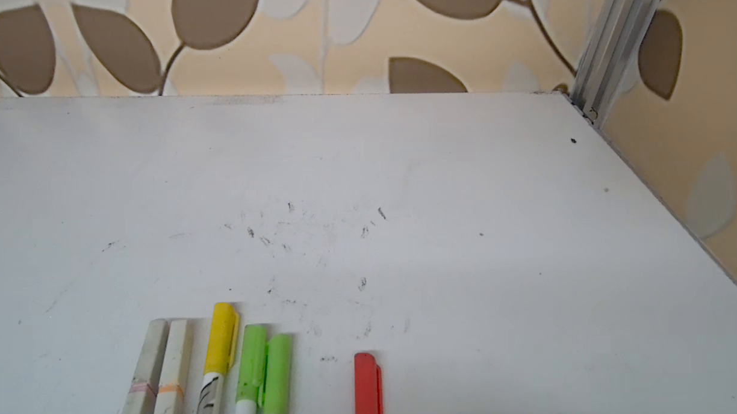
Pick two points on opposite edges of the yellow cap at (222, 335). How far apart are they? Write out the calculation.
Physical span ≈ 3.7 cm
Edge pixels: (217, 372), (228, 303)
Span in pixels = √((228 − 217)² + (372 − 303)²) = 70 px
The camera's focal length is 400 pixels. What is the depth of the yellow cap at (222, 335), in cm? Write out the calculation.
Depth = focal length × physical span ÷ span in pixels = 400 × 3.7 ÷ 70 = 21.1 cm
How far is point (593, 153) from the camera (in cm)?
37.3
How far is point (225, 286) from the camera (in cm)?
25.9
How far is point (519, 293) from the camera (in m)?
0.26
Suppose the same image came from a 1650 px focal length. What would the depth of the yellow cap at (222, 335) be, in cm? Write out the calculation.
Depth = focal length × physical span ÷ span in pixels = 1650 × 3.7 ÷ 70 = 87.2 cm
